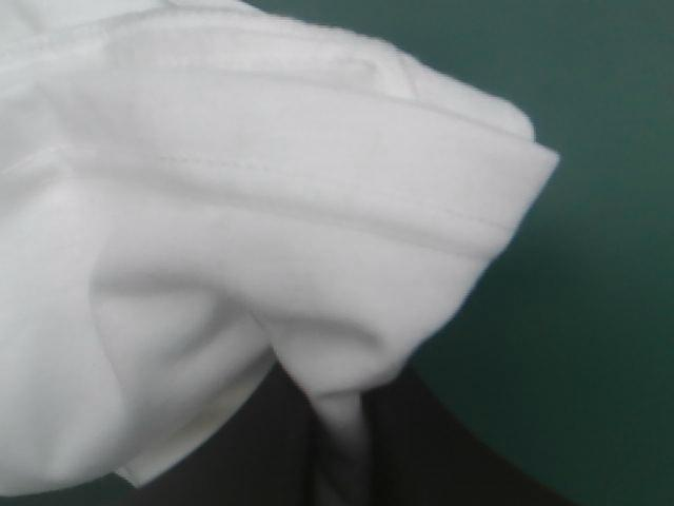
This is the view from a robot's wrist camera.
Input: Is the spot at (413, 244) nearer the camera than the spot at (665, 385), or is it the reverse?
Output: the spot at (413, 244)
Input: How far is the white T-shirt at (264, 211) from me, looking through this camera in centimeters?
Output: 7.8 centimetres
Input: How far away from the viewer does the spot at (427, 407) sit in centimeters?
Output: 8.5 centimetres
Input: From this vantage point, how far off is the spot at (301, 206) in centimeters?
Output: 7.7 centimetres
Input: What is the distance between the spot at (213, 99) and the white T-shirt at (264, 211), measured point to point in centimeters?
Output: 1.8 centimetres
